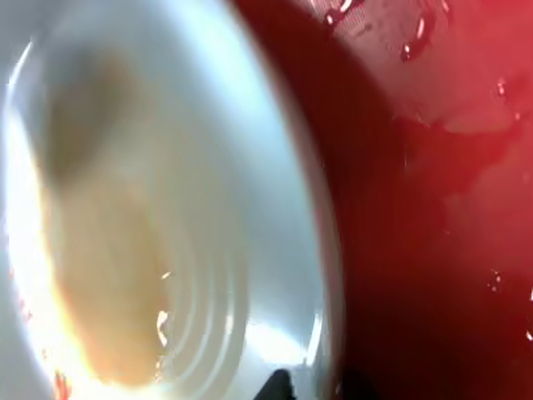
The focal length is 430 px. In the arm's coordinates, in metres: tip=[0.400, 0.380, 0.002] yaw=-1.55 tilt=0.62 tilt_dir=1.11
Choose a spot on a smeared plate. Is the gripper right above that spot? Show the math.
Smeared plate: at (128, 262)
Spot straight below the gripper: (334, 376)
Gap right in the picture ≈ -0.079 m
Gap up in the picture ≈ 0.019 m
Picture right, in the arm's axes = (cos(yaw), sin(yaw)) = (cos(-1.55), sin(-1.55)) = (0.021, -1.000)
Picture up, in the arm's axes = (-sin(yaw), cos(yaw)) = (1.000, 0.021)
Move = gap right × picture right + gap up × picture up = -0.079 × (0.021, -1.000) + 0.019 × (1.000, 0.021) = (0.017, 0.079) m
Goal = tip + move = (0.400, 0.380) + (0.017, 0.079) = (0.417, 0.459) m
Distance to move = √(0.017² + 0.079²) = 0.081 m
Lined up (within 0.02 m)? 0.081 ≥ 0.02, so no
